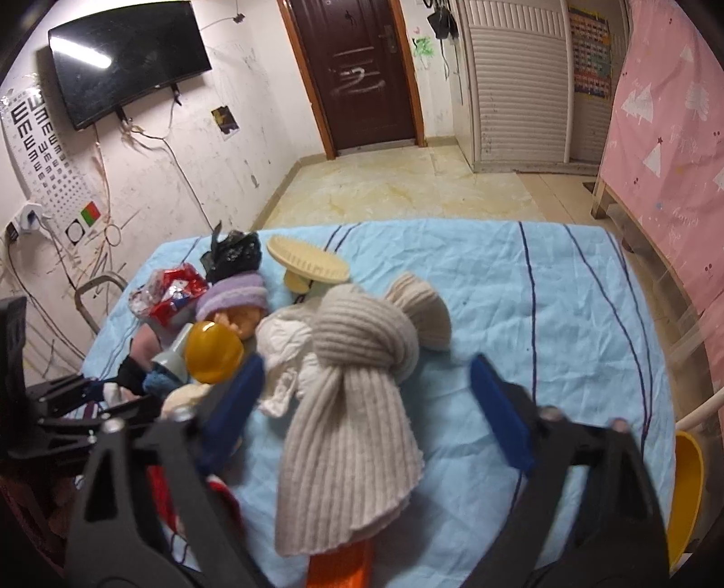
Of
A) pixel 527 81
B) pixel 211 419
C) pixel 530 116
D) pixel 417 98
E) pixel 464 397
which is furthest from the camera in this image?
pixel 417 98

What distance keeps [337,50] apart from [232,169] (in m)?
1.331

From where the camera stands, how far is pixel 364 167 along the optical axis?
6.888 ft

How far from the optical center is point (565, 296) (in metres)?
0.155

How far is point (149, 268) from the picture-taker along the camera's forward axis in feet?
1.014

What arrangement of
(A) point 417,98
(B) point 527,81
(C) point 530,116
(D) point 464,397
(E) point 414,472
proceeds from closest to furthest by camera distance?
(E) point 414,472 → (D) point 464,397 → (B) point 527,81 → (C) point 530,116 → (A) point 417,98

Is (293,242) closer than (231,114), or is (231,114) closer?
(293,242)

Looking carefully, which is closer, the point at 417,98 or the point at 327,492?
the point at 327,492

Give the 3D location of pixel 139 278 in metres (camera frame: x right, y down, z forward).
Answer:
(-0.322, -0.009, 0.297)

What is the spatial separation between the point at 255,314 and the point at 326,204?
5.691 ft

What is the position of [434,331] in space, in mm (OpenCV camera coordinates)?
(37, 25, 148)

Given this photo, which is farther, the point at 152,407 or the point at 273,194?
the point at 273,194

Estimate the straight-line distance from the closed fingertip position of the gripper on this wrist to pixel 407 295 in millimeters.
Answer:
39

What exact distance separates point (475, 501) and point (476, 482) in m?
0.010

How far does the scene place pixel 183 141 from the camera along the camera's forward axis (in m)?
1.050

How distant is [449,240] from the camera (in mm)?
211

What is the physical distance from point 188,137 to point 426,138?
188.8cm

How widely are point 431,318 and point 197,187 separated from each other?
148.3 cm

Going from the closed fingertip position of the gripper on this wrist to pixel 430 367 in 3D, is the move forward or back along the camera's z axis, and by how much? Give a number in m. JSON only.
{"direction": "forward", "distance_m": 0.023}

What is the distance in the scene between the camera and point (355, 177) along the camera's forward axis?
201.4cm

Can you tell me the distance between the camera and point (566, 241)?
0.185 m

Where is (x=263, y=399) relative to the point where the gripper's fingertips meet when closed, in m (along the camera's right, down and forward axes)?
(-0.060, 0.028, 0.011)

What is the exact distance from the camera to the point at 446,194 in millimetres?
1609

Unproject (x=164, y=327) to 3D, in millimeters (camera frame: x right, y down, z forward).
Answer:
(-182, 38, 200)

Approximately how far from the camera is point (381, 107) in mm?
2022

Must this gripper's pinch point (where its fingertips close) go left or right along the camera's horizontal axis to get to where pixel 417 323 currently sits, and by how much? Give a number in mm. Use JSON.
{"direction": "right", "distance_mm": 25}

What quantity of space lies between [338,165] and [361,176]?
39.2 centimetres
